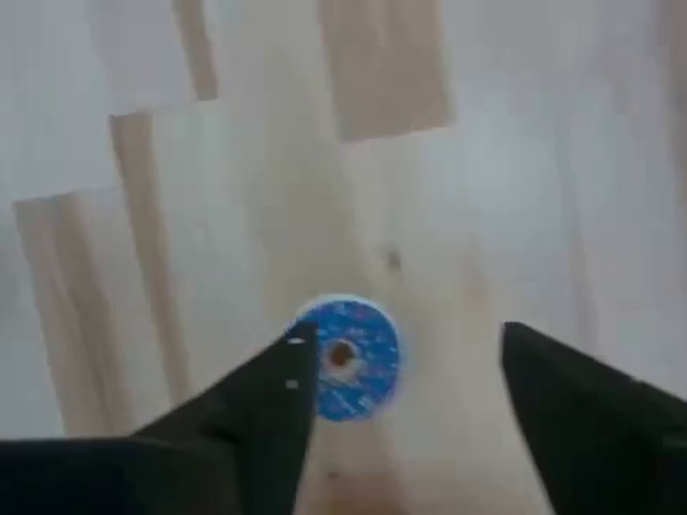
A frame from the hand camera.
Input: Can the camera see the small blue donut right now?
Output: Yes
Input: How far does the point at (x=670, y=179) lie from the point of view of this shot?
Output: ~18.7 cm
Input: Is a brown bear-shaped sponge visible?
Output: No
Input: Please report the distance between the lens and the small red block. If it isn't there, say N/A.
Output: N/A
